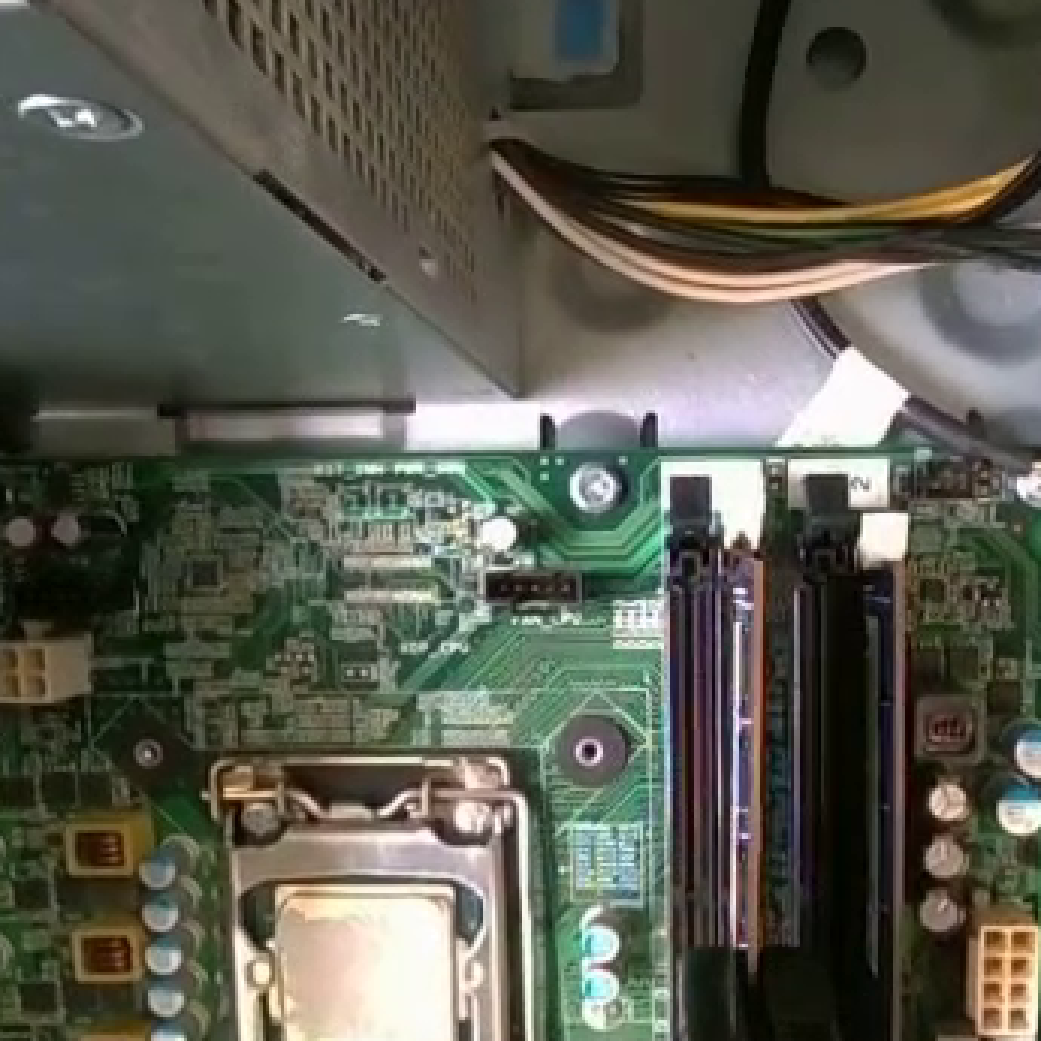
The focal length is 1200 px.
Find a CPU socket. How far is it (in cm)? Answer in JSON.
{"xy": [378, 870], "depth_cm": 19.9}
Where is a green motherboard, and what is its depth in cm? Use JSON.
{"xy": [158, 810], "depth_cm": 20.2}
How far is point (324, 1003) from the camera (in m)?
0.201
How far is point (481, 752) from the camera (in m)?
0.199
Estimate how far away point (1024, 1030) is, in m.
0.192
